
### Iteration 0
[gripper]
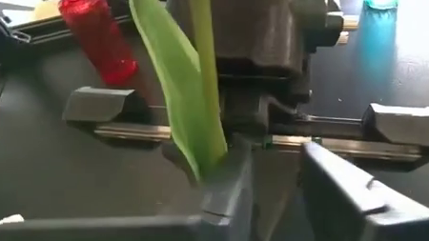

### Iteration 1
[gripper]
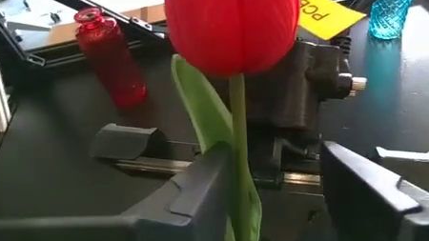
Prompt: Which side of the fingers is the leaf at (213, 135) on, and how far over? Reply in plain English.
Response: For the fingers to line up with the leaf at (213, 135), the hand should shift 2.3cm to the left.

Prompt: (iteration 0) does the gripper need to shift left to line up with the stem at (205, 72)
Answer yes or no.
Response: yes


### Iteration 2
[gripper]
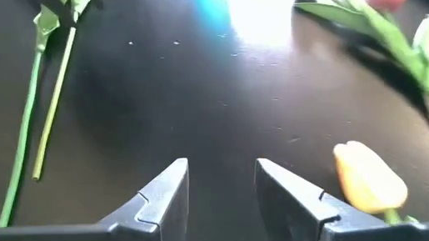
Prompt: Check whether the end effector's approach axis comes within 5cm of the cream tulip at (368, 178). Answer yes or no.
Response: no

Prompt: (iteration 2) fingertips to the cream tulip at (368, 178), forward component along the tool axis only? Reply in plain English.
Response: The remaining forward travel before the fingers are even with the cream tulip at (368, 178) is 4.3cm.

